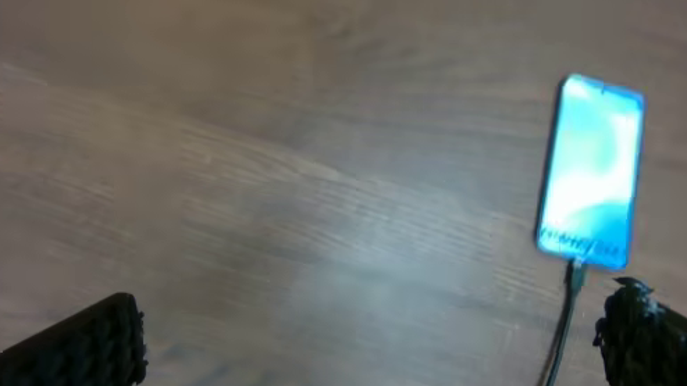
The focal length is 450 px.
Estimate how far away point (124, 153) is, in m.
0.351
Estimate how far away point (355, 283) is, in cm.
34.3
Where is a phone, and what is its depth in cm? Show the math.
Pixel: (586, 213)
Edges: (548, 165), (635, 177)
Size in the image = √((635 − 548)² + (177 − 165)²) = 88 px
Physical size ≈ 7.6 cm
Distance = focal length × physical size / size in the image = 450 × 7.6 / 88 = 38.9 cm
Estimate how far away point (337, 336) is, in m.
0.332
